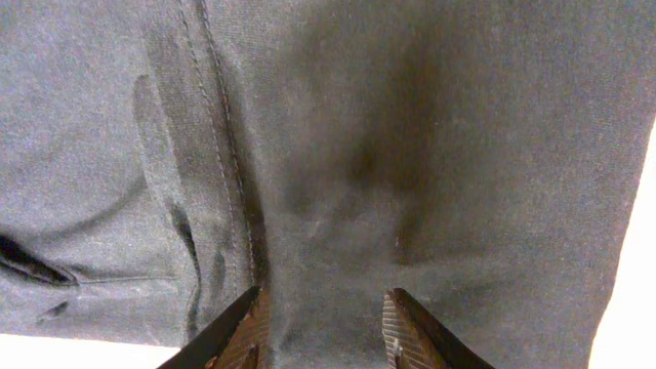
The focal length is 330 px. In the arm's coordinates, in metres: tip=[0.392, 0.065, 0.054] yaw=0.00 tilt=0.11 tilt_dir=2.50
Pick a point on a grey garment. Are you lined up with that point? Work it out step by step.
Grey garment: pixel (329, 150)
Where the gripper would land: (337, 213)
Gap right in the image ≈ -0.003 m
Gap up in the image ≈ 0.029 m
Image right, in the arm's axes = (cos(yaw), sin(yaw)) = (cos(0.00), sin(0.00)) = (1.000, 0.000)
Image up, in the arm's axes = (-sin(yaw), cos(yaw)) = (0.000, 1.000)
Move = gap right * image right + gap up * image up = -0.003 * (1.000, 0.000) + 0.029 * (0.000, 1.000) = (-0.003, 0.029) m
Goal = tip + move = (0.392, 0.065) + (-0.003, 0.029) = (0.389, 0.094) m
Distance to move = sqrt((-0.003)^2 + 0.029^2) = 0.029 m
Lined up (within 0.02 m)? 0.029 >= 0.02, so no
